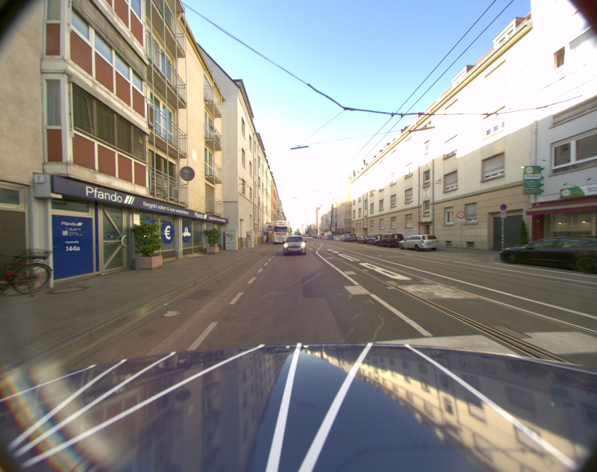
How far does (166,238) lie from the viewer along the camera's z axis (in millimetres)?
10881

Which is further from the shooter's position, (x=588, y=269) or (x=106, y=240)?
(x=588, y=269)

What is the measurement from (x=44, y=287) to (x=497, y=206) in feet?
76.5

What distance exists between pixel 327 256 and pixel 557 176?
13.8 meters

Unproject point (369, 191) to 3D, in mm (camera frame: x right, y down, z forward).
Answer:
(13607, -9169, 41138)

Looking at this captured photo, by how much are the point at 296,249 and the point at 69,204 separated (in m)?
11.1

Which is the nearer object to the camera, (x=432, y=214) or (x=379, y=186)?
(x=432, y=214)

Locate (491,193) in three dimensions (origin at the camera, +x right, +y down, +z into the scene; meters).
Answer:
(14.41, -3.33, 15.74)

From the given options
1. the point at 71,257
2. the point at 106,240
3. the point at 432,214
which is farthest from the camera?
the point at 432,214

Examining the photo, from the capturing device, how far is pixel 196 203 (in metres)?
14.1

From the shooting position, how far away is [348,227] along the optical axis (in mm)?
52608

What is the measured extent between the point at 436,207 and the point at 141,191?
24.7 meters

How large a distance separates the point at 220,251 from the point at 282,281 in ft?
41.6

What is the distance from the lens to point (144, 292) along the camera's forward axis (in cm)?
580

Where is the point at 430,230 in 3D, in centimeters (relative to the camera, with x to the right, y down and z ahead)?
(1422, -80, 2272)

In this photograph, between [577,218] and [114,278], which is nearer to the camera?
[114,278]

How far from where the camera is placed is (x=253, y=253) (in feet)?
58.3

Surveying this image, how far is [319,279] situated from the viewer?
769 cm

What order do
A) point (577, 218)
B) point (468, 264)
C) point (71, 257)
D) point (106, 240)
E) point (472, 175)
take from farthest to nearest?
point (472, 175) > point (577, 218) > point (468, 264) > point (106, 240) > point (71, 257)

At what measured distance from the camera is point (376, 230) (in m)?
37.8

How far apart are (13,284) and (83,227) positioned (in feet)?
8.12

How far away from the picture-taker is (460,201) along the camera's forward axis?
61.5 ft

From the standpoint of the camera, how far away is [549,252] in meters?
9.20
